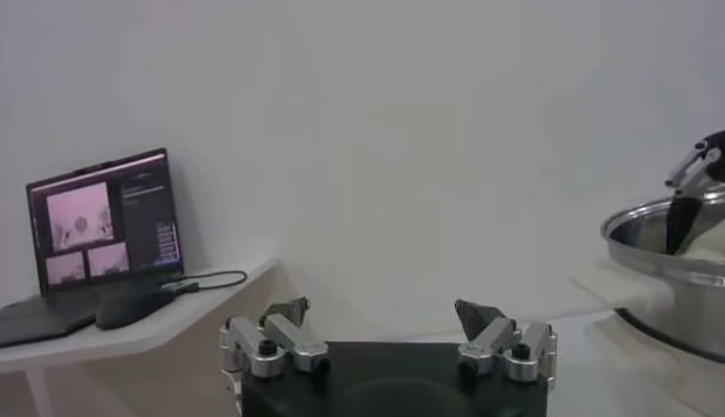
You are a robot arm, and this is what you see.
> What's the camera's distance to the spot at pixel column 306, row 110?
Somewhere near 73.2cm.
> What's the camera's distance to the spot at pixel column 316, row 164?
Somewhere near 73.7cm.
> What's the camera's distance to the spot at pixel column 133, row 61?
Somewhere near 80.0cm.
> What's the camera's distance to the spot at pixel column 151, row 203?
Somewhere near 78.4cm.
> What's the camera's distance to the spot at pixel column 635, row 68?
Somewhere near 61.0cm.
